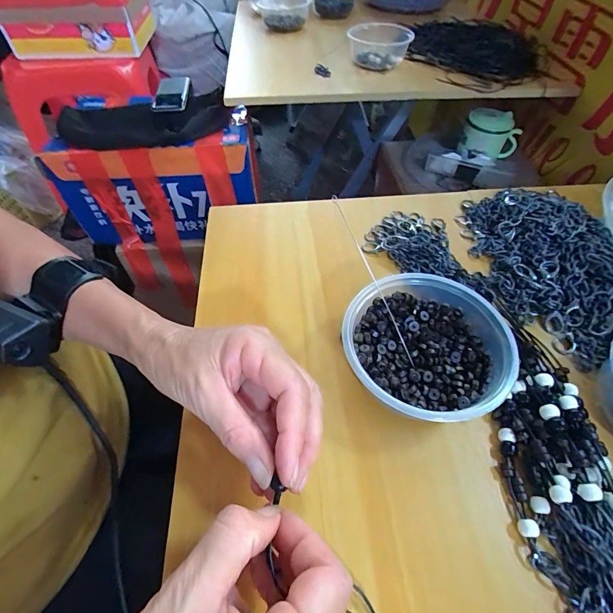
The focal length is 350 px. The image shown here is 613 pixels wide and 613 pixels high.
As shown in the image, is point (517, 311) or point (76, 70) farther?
point (76, 70)

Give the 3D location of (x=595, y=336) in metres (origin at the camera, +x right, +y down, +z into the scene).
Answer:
(0.229, 0.024, 0.277)

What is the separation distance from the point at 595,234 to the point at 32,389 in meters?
0.495

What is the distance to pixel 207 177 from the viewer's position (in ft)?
1.989

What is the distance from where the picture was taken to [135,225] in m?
0.669

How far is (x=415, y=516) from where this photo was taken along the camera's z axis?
214 millimetres

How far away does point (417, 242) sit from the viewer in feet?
1.103

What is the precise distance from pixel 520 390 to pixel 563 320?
0.093 metres

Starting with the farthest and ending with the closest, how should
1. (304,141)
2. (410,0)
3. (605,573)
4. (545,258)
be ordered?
(304,141), (410,0), (545,258), (605,573)

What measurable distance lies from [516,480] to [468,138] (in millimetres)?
631

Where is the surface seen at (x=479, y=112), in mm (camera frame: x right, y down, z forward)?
(320, -359, 646)

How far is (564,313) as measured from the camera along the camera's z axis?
0.950 feet

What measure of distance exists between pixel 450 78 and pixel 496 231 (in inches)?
15.82

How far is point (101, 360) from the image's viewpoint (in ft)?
1.152

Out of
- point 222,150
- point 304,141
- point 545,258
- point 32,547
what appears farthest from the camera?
point 304,141

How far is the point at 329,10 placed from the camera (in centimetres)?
78.8

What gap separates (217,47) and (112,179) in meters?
0.721

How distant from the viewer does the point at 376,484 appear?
224 millimetres

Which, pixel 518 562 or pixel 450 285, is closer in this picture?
pixel 518 562

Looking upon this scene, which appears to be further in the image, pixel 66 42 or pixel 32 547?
pixel 66 42

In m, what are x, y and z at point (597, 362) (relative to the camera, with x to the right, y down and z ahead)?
(0.224, 0.043, 0.269)

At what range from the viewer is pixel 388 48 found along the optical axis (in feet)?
1.972

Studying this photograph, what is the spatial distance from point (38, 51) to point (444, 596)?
1.191 m
